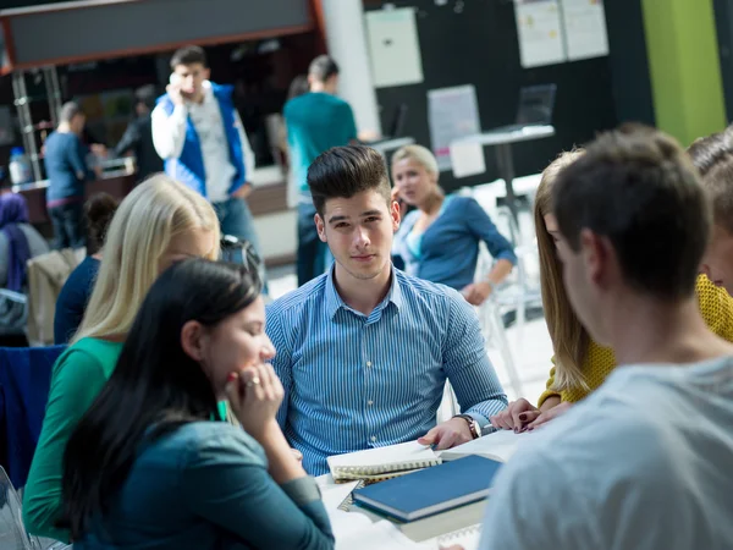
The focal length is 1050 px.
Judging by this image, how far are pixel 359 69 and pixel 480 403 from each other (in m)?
8.18

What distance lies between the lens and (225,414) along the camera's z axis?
1989 millimetres

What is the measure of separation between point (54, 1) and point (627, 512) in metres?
9.67

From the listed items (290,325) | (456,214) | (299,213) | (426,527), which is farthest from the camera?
(299,213)

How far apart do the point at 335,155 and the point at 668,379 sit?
63.8 inches

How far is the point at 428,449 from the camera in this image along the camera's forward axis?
6.92 feet

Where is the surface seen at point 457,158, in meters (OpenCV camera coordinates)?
(0.70, -0.89, 8.05)

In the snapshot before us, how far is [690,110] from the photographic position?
9.26 meters

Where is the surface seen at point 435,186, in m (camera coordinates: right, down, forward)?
(0.30, -0.39, 4.64)

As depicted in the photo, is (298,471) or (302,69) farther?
(302,69)

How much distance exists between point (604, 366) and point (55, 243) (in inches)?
296

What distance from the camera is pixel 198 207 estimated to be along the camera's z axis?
2.15 m

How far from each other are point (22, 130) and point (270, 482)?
358 inches

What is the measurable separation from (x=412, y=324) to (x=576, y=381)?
42 cm

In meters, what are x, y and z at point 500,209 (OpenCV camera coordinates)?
(0.68, -0.33, 5.34)

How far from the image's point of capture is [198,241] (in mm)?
2139

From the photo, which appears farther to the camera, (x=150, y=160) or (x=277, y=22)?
(x=277, y=22)

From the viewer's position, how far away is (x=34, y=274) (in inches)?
227

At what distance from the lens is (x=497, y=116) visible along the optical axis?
11031mm

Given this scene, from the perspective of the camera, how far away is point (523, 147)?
1119 centimetres

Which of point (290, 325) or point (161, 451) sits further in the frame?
point (290, 325)

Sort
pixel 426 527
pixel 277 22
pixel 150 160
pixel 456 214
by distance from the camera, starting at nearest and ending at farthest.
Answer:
pixel 426 527 → pixel 456 214 → pixel 150 160 → pixel 277 22

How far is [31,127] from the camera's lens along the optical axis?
32.2 ft
